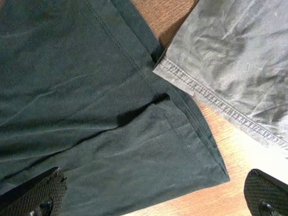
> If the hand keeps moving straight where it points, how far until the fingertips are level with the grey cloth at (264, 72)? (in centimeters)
13.8 centimetres
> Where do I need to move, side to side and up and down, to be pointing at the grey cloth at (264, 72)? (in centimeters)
12.0 centimetres to the right, 1.8 centimetres up
